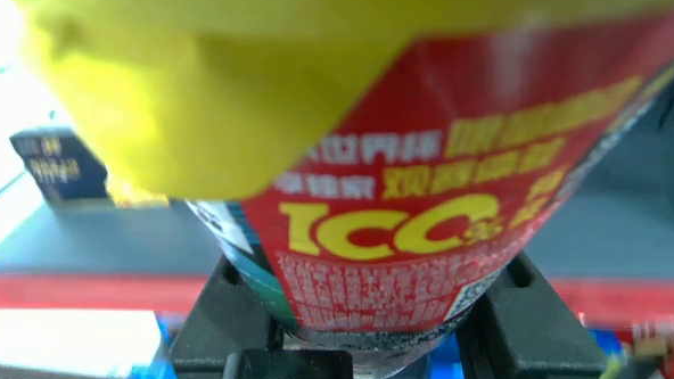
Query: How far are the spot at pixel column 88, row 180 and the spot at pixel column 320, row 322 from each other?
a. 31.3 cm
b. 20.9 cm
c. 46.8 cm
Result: c
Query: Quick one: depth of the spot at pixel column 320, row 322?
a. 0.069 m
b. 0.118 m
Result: a
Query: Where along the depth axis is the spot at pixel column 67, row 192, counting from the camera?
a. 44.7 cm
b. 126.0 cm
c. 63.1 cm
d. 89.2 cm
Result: a
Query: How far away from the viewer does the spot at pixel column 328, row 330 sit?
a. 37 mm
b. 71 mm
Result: b
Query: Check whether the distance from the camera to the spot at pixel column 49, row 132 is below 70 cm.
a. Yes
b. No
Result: a
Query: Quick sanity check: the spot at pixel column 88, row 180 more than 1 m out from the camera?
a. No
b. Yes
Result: a
